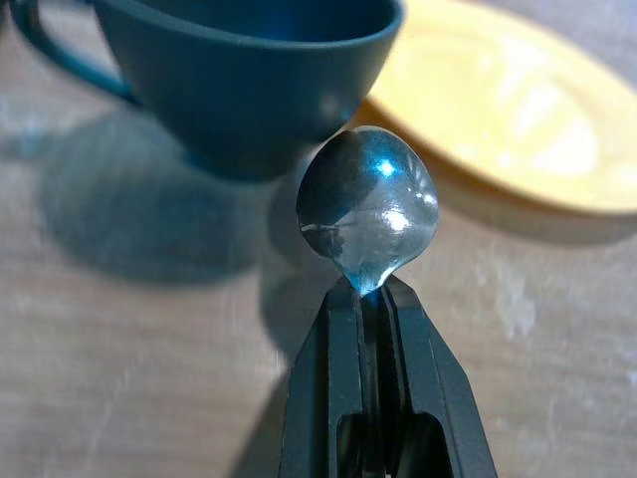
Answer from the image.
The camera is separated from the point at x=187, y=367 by 4.3 inches.
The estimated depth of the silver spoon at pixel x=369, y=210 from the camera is 4.1 inches.
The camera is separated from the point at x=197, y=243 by 5.4 inches.
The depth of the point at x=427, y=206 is 4.3 inches.
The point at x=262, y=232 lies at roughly 5.7 inches from the camera.
